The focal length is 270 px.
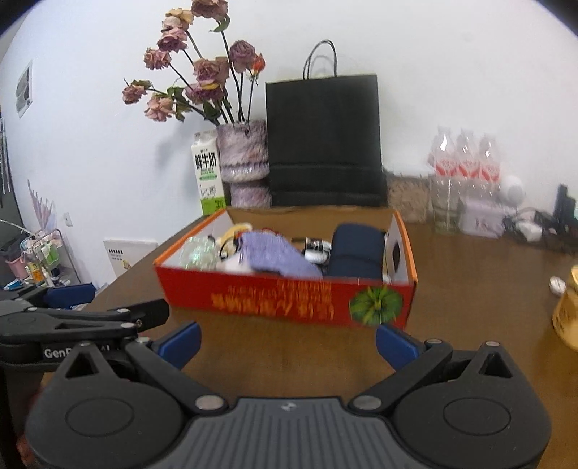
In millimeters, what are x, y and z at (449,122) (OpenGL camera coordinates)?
(395, 341, -514)

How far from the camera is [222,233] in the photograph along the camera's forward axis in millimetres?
504

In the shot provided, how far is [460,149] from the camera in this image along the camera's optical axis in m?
0.512

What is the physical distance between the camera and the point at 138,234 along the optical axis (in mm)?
1042

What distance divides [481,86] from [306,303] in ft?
2.216

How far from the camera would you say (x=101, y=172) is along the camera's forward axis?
0.942 meters

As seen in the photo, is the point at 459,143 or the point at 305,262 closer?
the point at 305,262

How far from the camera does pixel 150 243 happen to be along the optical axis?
1.030m

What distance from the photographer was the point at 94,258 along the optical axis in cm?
127.9

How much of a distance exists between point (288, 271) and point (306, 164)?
32.2 centimetres

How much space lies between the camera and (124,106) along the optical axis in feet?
2.474

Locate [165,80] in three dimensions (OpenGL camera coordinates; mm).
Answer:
(-412, 596, -671)

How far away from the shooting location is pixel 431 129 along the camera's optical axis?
0.542 meters

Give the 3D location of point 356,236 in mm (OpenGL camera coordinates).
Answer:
(91, 33, -357)

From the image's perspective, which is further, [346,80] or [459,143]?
[459,143]

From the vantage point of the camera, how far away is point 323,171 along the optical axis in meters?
0.576

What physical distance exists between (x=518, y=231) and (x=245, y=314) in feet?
2.075

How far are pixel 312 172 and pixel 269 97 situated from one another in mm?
204

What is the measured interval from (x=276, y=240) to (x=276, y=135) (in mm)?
300

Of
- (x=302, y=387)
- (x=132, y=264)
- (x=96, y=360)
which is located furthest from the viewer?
(x=132, y=264)

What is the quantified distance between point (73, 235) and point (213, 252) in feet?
4.981

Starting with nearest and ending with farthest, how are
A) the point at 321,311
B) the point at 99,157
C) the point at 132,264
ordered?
the point at 321,311
the point at 99,157
the point at 132,264

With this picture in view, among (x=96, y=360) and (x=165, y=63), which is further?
(x=165, y=63)
